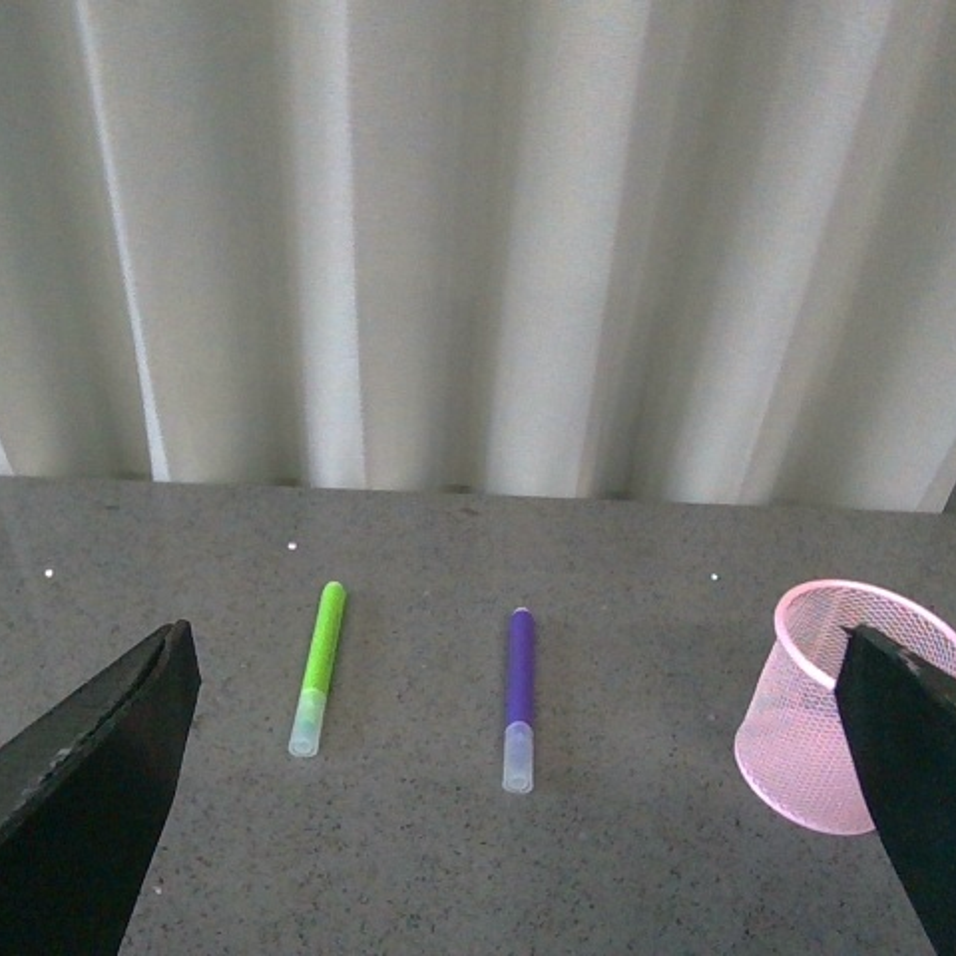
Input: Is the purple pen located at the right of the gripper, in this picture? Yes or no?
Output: Yes.
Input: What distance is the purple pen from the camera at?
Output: Roughly 43.5 centimetres.
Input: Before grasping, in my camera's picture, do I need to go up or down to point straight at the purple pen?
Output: Down.
